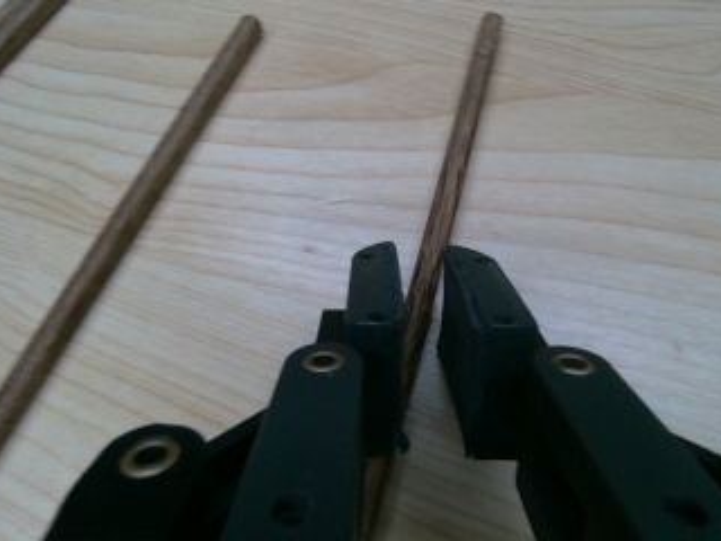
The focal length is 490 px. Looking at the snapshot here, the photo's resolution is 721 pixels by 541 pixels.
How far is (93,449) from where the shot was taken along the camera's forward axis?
0.359ft

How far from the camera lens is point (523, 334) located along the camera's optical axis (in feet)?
0.235

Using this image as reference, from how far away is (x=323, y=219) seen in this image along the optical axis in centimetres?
13.0

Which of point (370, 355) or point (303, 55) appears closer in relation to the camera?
point (370, 355)

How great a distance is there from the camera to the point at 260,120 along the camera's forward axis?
149 millimetres

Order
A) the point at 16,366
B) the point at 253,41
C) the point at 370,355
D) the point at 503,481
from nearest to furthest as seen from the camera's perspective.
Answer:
the point at 370,355
the point at 503,481
the point at 16,366
the point at 253,41

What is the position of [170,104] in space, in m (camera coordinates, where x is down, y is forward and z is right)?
(-0.052, 0.156, -0.060)

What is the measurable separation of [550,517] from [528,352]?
0.073 ft

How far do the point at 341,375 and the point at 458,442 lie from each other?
0.046 m

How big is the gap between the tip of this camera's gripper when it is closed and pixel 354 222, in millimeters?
29

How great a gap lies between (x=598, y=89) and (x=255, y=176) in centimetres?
10.3

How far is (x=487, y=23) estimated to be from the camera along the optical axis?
15.7cm

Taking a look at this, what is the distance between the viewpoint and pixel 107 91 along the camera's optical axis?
16.3 cm

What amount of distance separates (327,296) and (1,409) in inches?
3.09

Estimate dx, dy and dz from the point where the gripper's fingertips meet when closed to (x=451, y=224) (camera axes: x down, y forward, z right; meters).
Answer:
(-0.018, 0.013, 0.010)

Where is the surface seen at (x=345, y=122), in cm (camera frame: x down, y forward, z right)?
(-4.4, 14.5, -0.4)

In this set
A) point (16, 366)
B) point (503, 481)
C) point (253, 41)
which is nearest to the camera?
point (503, 481)

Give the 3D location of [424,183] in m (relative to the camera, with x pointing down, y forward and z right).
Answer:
(-0.023, 0.132, 0.017)

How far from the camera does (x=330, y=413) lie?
2.38 inches

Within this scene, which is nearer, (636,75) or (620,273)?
(620,273)

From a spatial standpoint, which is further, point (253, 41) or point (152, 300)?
point (253, 41)

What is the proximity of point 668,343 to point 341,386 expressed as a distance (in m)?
0.081

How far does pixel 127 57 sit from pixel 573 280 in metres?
0.160

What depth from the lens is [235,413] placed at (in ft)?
0.359

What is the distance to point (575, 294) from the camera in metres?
0.113

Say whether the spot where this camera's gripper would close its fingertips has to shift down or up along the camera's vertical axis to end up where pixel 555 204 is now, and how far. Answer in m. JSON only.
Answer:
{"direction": "up", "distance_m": 0.024}

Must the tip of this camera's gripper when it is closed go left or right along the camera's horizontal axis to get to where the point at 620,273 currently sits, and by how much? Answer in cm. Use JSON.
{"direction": "right", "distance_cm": 4.8}
